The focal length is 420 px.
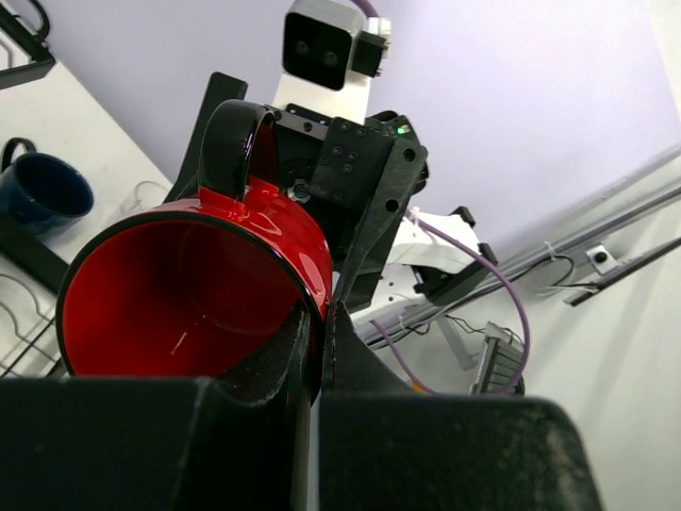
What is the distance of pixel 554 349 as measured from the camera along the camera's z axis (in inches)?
43.99

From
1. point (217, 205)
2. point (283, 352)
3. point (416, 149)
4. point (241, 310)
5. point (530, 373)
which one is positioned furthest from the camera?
point (530, 373)

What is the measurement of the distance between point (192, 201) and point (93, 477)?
0.122 metres

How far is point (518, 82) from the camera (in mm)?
764

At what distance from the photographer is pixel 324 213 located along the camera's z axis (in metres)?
0.272

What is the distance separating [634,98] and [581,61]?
0.133 m

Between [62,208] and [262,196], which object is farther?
[62,208]

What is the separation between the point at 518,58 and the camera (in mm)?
745

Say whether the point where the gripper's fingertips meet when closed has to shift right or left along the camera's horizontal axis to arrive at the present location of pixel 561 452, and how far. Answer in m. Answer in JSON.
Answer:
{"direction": "right", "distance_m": 0.022}

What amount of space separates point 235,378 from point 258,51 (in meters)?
0.779

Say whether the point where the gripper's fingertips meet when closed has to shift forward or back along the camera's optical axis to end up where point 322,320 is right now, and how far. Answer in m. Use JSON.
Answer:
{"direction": "back", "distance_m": 0.030}

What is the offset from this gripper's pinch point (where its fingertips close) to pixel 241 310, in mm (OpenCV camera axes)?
(-39, 6, 40)

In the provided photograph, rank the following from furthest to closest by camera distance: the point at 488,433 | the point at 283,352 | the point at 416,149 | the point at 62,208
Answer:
the point at 62,208 > the point at 416,149 > the point at 283,352 > the point at 488,433

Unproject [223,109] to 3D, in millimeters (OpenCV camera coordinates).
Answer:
(-35, -46, 127)

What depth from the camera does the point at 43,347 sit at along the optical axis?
1.497 ft

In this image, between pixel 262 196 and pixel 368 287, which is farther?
pixel 368 287

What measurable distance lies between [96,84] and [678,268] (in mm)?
1338

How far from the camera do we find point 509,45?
2.410 feet

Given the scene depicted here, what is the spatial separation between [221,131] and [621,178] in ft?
3.139

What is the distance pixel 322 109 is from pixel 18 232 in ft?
1.246

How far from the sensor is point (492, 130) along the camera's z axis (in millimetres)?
806

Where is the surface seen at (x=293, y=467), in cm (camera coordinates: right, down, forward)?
(-0.8, 3.6, 7.2)

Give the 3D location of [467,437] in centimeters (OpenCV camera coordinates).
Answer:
(1.0, 1.3, 3.1)

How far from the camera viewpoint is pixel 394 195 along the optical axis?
0.766 ft

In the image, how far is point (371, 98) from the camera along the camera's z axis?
30.77 inches

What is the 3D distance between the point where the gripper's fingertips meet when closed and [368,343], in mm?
862

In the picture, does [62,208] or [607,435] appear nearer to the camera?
[62,208]
